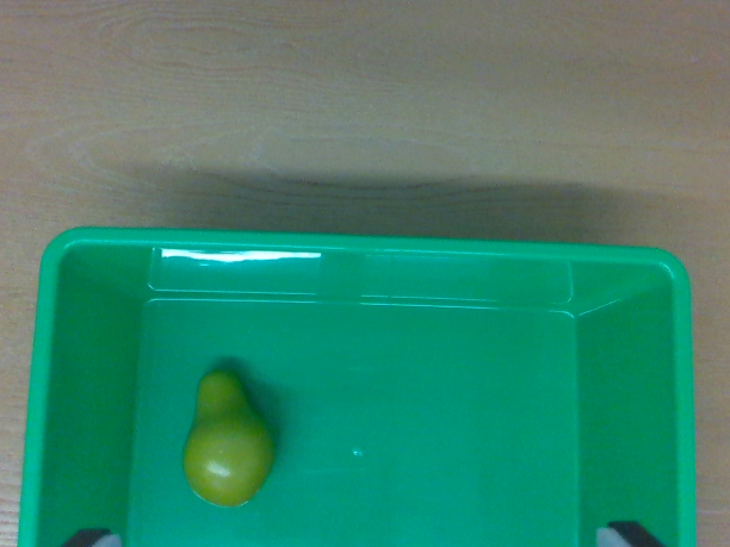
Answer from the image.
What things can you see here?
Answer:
A pear, a plastic bin, a wood-grain surface and the tips of the gripper.
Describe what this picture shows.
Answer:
A green pear-shaped fruit lies in the left part of an otherwise empty green plastic bin on a wood-grain surface, with gripper tips at the bottom edge.
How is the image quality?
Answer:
Slightly grainy, but clear enough.
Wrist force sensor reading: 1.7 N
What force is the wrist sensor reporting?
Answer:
The wrist sensor is reporting 1.7 N.
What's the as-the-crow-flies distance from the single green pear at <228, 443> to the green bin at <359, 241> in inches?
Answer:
6.7
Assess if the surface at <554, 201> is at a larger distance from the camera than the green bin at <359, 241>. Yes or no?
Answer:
Yes.
